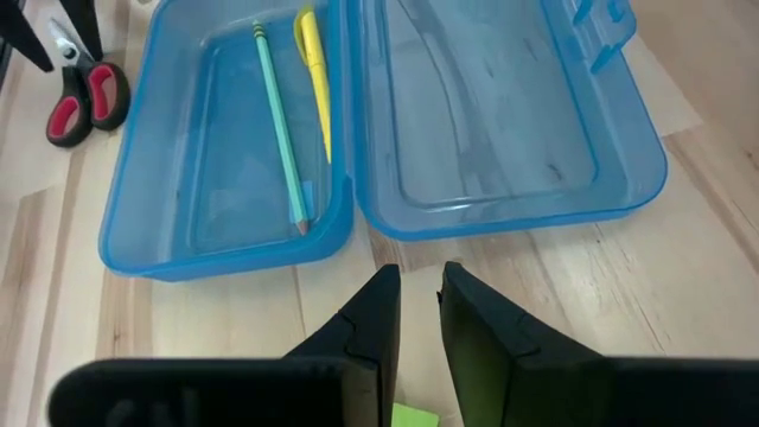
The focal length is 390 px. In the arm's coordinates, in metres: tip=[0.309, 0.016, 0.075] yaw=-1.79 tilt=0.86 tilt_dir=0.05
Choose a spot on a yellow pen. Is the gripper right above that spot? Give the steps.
Yellow pen: at (306, 29)
Where the gripper would land: (451, 330)
Gap right in the image: about -0.080 m
Gap up in the image: about 0.197 m
Image right, in the arm's axes = (cos(yaw), sin(yaw)) = (cos(-1.79), sin(-1.79)) = (-0.217, -0.976)
Image up, in the arm's axes = (-sin(yaw), cos(yaw)) = (0.976, -0.217)
Move = gap right * image right + gap up * image up = -0.080 * (-0.217, -0.976) + 0.197 * (0.976, -0.217) = (0.210, 0.035) m
Target = tip + move = (0.309, 0.016) + (0.210, 0.035) = (0.519, 0.051) m
Distance to move = sqrt(0.210^2 + 0.035^2) = 0.213 m
Lined up (within 0.02 m)? 0.213 >= 0.02, so no
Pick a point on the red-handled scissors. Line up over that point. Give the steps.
Red-handled scissors: at (83, 100)
Where the gripper would land: (451, 330)
Gap right in the image: about -0.274 m
Gap up in the image: about 0.184 m
Image right, in the arm's axes = (cos(yaw), sin(yaw)) = (cos(-1.79), sin(-1.79)) = (-0.217, -0.976)
Image up, in the arm's axes = (-sin(yaw), cos(yaw)) = (0.976, -0.217)
Move = gap right * image right + gap up * image up = -0.274 * (-0.217, -0.976) + 0.184 * (0.976, -0.217) = (0.239, 0.227) m
Target = tip + move = (0.309, 0.016) + (0.239, 0.227) = (0.548, 0.243) m
Distance to move = sqrt(0.239^2 + 0.227^2) = 0.330 m
Lined up to begin with (within 0.02 m)? 0.330 >= 0.02, so no
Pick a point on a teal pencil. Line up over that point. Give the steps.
Teal pencil: at (269, 77)
Where the gripper would land: (451, 330)
Gap right in the image: about -0.108 m
Gap up in the image: about 0.168 m
Image right, in the arm's axes = (cos(yaw), sin(yaw)) = (cos(-1.79), sin(-1.79)) = (-0.217, -0.976)
Image up, in the arm's axes = (-sin(yaw), cos(yaw)) = (0.976, -0.217)
Move = gap right * image right + gap up * image up = -0.108 * (-0.217, -0.976) + 0.168 * (0.976, -0.217) = (0.187, 0.069) m
Target = tip + move = (0.309, 0.016) + (0.187, 0.069) = (0.496, 0.085) m
Distance to move = sqrt(0.187^2 + 0.069^2) = 0.199 m
Lined up to begin with (within 0.02 m)? 0.199 >= 0.02, so no
